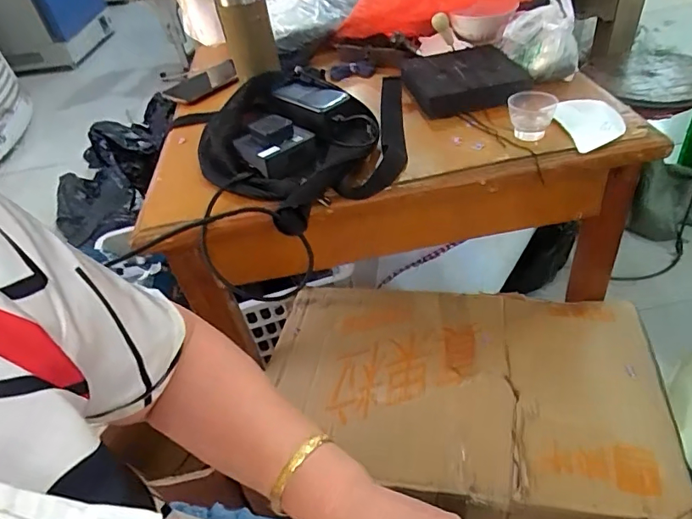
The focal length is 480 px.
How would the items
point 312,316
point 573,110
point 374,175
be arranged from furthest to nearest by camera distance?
1. point 312,316
2. point 573,110
3. point 374,175

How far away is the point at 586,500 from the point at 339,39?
0.764 meters

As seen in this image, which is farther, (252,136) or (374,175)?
(252,136)

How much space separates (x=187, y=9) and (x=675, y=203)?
49.68 inches

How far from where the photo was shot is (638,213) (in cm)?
118.9

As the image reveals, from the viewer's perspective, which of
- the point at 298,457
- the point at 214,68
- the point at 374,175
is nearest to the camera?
the point at 298,457

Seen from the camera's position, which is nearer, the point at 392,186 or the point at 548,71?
the point at 392,186

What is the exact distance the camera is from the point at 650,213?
3.956 feet

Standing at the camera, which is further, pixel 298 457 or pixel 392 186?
pixel 392 186

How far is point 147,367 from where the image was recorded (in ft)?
1.064

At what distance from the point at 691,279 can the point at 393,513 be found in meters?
1.110

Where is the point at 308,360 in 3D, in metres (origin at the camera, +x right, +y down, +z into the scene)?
(-0.054, 0.149, 0.720)

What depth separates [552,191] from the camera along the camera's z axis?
22.01 inches

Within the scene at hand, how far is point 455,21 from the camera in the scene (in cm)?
73.9

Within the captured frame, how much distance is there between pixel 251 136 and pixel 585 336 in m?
0.537

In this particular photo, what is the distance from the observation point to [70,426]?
222 mm

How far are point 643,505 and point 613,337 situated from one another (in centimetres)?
21.8

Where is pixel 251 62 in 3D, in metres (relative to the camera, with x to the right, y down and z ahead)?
(-0.140, -0.296, 0.712)

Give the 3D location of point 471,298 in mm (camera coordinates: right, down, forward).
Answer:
(203, 61, 755)

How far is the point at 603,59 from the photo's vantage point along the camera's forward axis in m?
0.969

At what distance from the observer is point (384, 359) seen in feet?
2.255

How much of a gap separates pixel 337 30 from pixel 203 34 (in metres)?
0.307

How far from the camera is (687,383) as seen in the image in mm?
881
